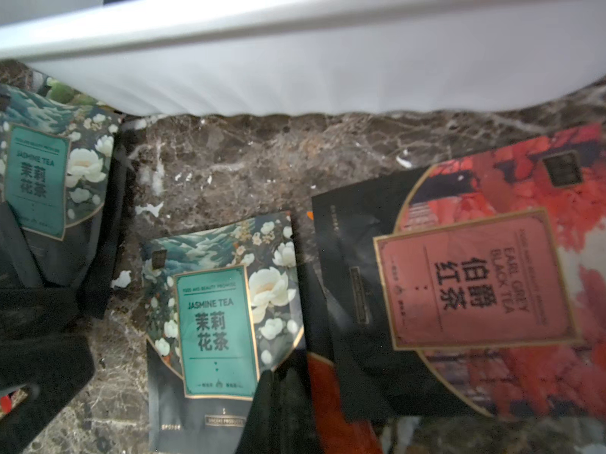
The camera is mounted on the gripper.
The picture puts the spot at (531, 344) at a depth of 8.7 cm.
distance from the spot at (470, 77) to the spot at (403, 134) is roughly 3.3 cm
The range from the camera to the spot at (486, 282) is 9.2 cm.
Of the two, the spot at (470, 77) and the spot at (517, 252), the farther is the spot at (517, 252).
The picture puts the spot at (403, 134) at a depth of 10.3 cm.
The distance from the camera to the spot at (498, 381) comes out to 8.8 cm.
